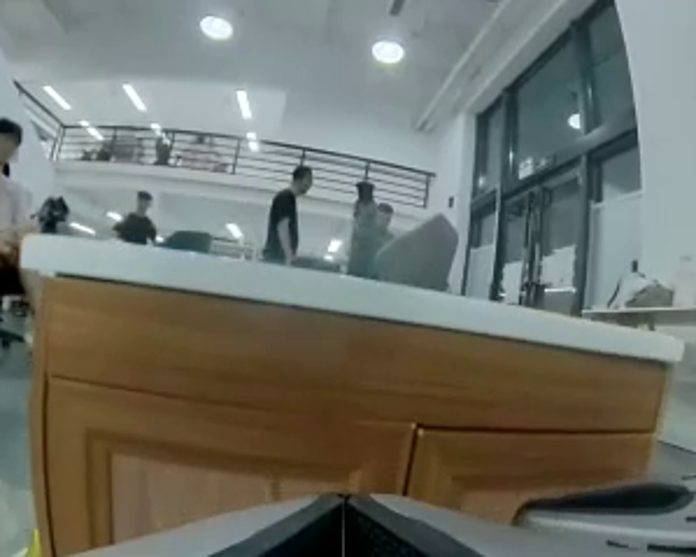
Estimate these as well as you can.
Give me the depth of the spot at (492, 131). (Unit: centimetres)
575.3 cm
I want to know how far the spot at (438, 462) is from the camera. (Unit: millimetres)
235 mm
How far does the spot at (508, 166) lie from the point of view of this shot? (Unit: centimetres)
516.9 cm
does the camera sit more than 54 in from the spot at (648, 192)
Yes
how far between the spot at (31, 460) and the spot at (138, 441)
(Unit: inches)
3.8 in
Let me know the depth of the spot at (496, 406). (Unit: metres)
0.246 m
